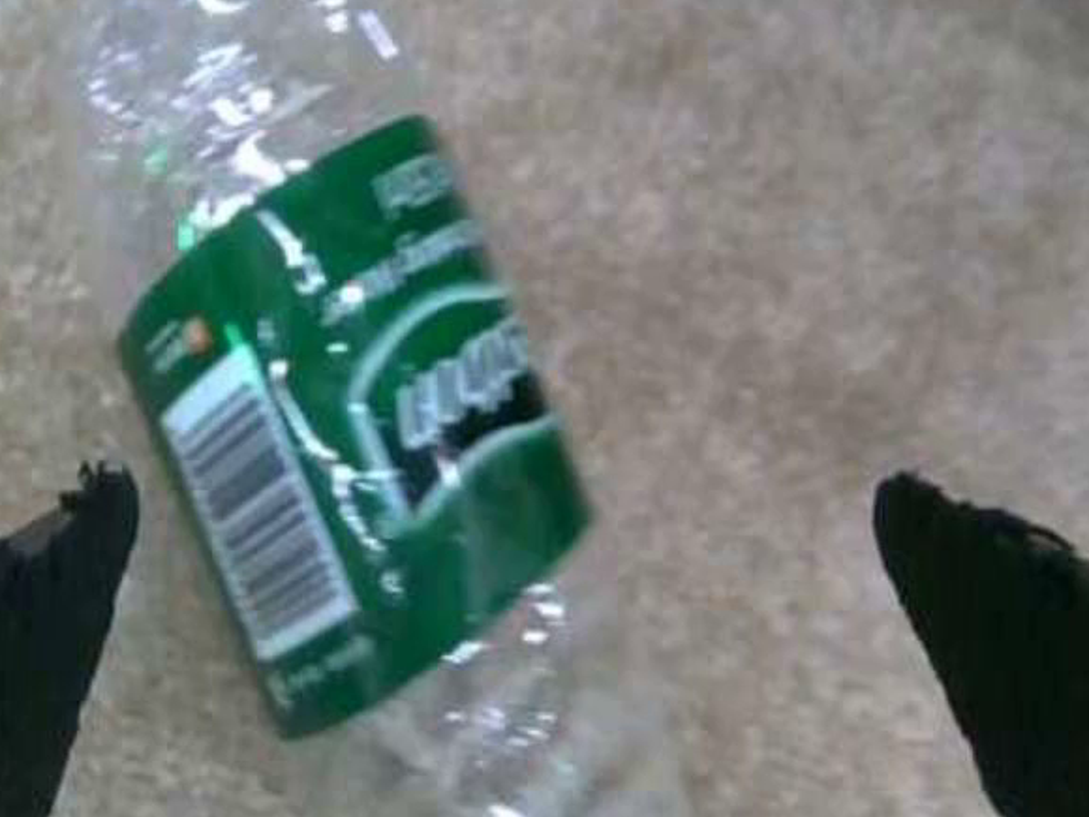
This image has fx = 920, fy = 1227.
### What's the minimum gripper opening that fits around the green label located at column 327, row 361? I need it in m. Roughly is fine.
about 0.05 meters

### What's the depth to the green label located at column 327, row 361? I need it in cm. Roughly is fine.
about 13 centimeters

